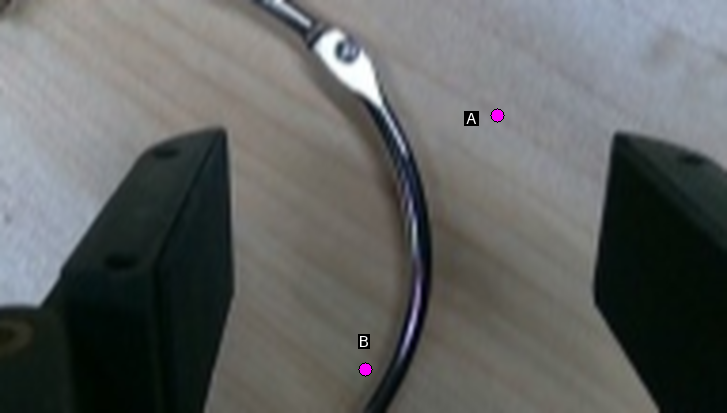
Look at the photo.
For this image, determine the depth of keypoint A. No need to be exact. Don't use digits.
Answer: Thirteen centimetres
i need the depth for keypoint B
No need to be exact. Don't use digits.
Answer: Thirteen centimetres
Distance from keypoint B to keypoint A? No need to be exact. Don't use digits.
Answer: Four centimetres
